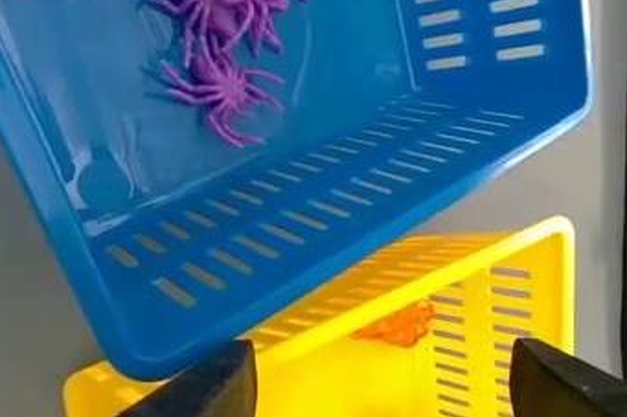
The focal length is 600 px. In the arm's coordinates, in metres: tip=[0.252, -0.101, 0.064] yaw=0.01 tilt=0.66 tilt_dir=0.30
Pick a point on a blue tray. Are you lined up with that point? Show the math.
Blue tray: pixel (295, 184)
Going straight down, the gripper lands at: (323, 348)
Gap right in the picture ≈ 0.016 m, ignoring height (the point only appears left of the landing spot because of the viewpoint)
Gap up in the picture ≈ 0.033 m
Picture right, in the arm's axes = (cos(yaw), sin(yaw)) = (cos(0.01), sin(0.01)) = (1.000, 0.010)
Picture up, in the arm's axes = (-sin(yaw), cos(yaw)) = (-0.010, 1.000)
Move = gap right · picture right + gap up · picture up = 0.016 · (1.000, 0.010) + 0.033 · (-0.010, 1.000) = (0.016, 0.033) m
New position = tip + move = (0.252, -0.101) + (0.016, 0.033) = (0.268, -0.068) m
Distance to move = √(0.016² + 0.033²) = 0.037 m
Lined up (within 0.02 m)? 0.037 ≥ 0.02, so no
